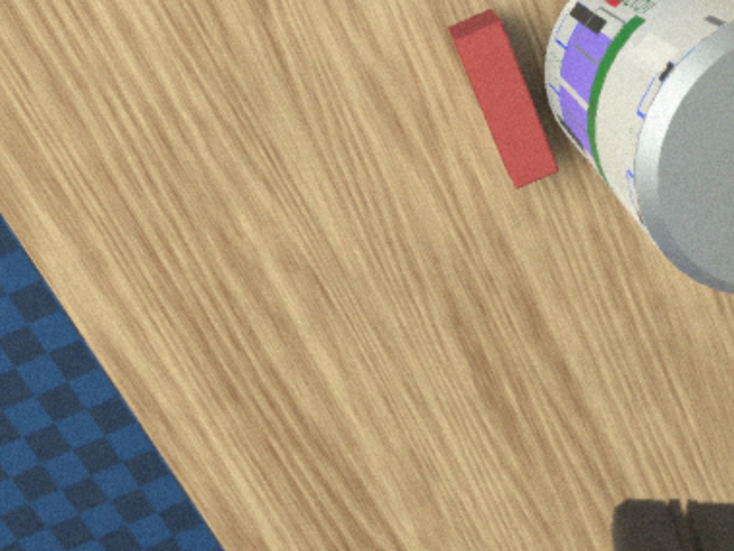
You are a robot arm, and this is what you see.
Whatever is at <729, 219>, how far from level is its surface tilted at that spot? 0 degrees.
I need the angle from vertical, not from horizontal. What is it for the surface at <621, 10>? 0 degrees.
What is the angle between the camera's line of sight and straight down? 25 degrees.
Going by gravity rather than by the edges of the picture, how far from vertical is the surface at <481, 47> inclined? 90 degrees.
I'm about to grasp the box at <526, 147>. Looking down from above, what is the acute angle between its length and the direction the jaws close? 66 degrees.
